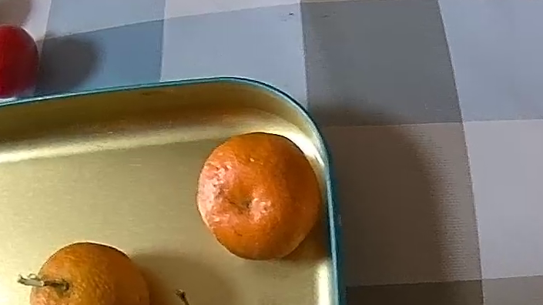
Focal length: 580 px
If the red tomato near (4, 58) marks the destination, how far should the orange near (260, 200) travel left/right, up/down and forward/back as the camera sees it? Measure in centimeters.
11.0 cm to the left, 6.9 cm up and 5.6 cm forward
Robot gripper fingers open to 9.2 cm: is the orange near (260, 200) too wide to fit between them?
no
